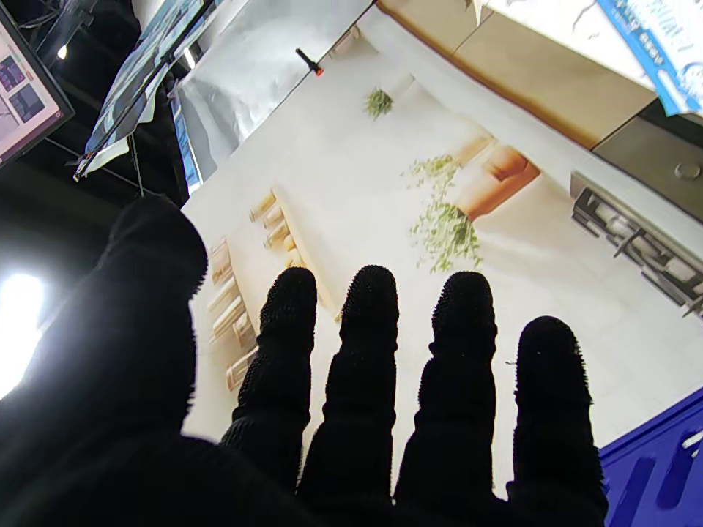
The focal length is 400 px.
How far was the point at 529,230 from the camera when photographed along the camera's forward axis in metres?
0.61

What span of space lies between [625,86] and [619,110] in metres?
0.04

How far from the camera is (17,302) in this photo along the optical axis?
2.18 metres

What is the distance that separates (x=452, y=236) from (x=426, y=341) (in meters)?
0.19

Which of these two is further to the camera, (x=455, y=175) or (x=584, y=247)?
(x=455, y=175)

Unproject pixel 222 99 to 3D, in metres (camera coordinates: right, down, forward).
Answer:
(-0.809, -1.029, 2.563)

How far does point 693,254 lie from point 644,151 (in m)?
0.16

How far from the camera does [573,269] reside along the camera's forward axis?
1.798 feet

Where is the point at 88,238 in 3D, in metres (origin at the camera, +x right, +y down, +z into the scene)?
(-2.409, -0.222, 3.696)

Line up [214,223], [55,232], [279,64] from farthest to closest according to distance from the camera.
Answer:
1. [55,232]
2. [279,64]
3. [214,223]

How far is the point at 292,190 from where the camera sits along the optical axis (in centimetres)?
101.9

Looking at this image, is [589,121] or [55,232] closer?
[589,121]

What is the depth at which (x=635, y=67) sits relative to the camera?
0.40 meters

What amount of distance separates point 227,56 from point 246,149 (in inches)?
73.18

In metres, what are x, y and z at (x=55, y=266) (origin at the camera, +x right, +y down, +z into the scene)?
(-2.450, 0.023, 3.321)

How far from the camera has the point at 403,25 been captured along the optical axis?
963mm

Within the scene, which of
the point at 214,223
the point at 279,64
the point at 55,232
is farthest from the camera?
the point at 55,232

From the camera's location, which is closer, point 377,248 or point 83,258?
point 377,248

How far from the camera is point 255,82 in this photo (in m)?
2.33

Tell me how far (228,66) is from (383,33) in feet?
6.45

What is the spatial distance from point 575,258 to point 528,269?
2.49 inches

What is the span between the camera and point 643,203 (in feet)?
1.71

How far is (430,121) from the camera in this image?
82.9cm
